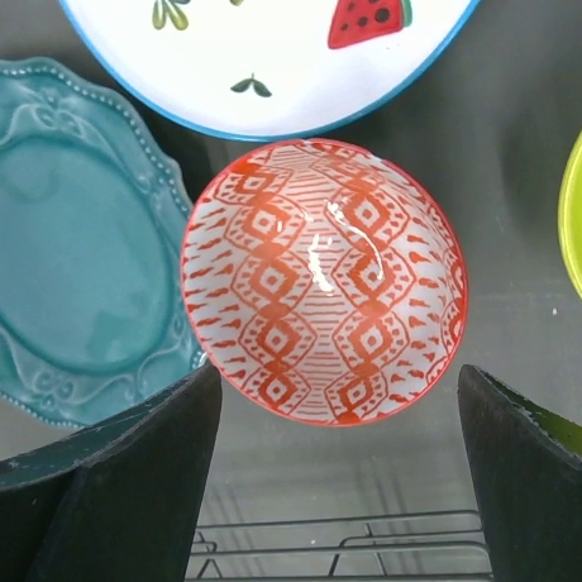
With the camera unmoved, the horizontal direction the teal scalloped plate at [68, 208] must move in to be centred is right.
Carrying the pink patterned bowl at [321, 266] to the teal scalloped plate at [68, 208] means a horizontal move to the left in the frame.
